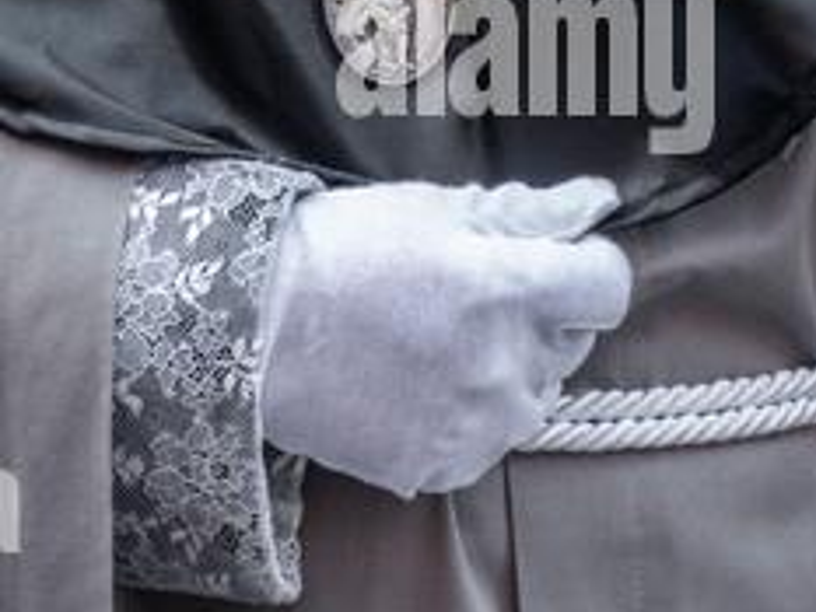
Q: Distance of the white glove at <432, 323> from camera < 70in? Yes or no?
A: Yes.
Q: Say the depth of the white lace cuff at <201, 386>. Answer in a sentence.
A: It's 42.7in away.
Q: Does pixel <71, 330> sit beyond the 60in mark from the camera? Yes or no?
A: No.
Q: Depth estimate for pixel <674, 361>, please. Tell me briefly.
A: 45.4in, roughly.
